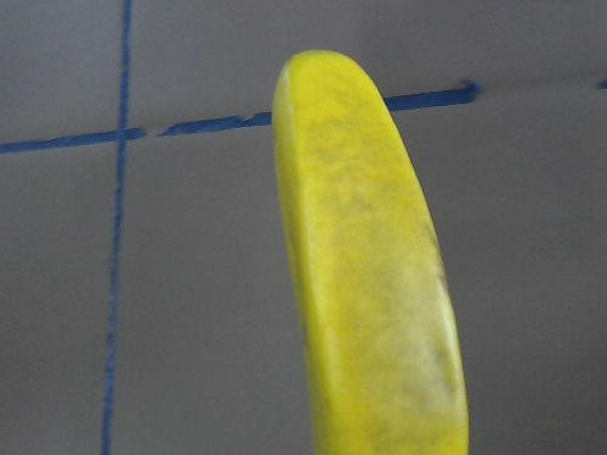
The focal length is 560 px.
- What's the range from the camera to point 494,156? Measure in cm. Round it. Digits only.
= 35
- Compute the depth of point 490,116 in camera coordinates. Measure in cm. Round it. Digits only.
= 35
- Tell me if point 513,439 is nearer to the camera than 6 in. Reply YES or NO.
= NO
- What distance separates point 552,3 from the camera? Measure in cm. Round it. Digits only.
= 34
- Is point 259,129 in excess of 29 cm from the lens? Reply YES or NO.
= YES
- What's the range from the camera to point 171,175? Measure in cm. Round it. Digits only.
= 47
